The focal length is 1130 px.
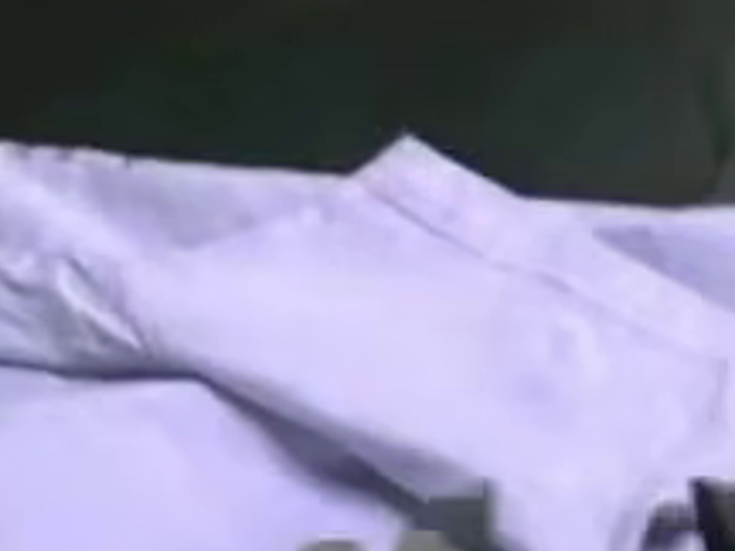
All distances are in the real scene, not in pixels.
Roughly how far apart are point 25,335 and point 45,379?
0.63 inches

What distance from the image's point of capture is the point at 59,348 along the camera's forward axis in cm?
35.7

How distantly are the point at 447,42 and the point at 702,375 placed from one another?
0.219m

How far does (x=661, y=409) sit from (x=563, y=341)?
0.116 feet

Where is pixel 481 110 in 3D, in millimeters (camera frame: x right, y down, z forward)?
(45, -64, 433)

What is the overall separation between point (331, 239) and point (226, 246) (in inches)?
1.32

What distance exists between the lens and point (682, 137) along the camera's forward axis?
399mm

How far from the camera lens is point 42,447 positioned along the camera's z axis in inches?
13.11

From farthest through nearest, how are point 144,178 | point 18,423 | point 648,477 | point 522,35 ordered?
point 522,35 → point 144,178 → point 18,423 → point 648,477

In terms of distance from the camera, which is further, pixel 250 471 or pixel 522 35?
pixel 522 35

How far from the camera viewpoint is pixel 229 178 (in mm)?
390

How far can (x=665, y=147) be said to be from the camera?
0.398m

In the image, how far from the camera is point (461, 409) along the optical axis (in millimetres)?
305

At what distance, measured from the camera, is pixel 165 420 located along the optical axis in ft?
1.094

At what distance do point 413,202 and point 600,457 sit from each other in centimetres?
11.4

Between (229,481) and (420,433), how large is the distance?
0.056m

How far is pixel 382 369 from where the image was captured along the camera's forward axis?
0.320m

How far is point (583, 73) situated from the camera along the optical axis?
438mm

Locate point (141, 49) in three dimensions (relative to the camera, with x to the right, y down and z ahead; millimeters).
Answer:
(-97, -100, 511)

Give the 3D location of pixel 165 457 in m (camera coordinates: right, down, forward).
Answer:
(-0.055, 0.050, 0.325)

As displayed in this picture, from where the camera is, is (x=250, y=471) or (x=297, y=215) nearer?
(x=250, y=471)

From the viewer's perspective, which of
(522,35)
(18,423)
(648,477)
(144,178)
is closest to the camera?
(648,477)

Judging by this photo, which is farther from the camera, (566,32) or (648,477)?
(566,32)
